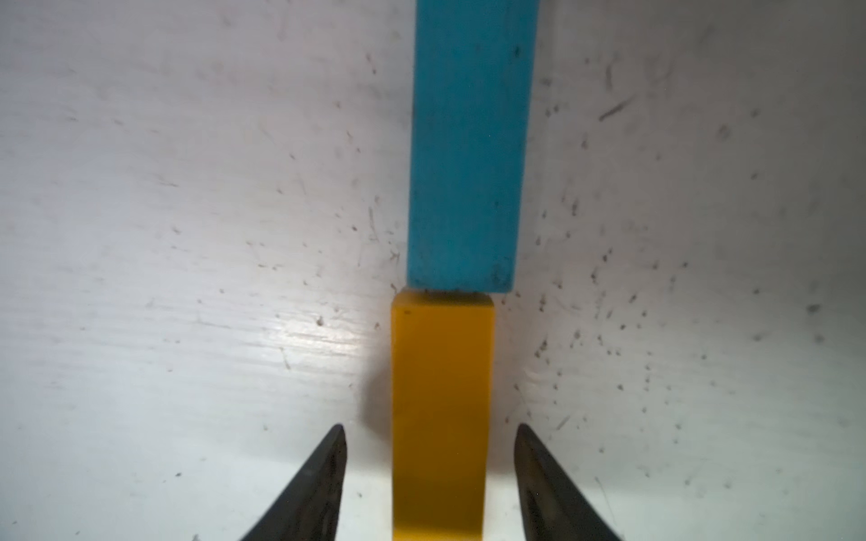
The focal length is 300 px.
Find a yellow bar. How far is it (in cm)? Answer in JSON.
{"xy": [440, 323], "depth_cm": 8.5}
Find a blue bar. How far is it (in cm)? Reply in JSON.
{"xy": [473, 36], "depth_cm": 7.3}
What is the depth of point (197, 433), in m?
0.11
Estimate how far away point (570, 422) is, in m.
0.10
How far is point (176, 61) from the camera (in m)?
0.09
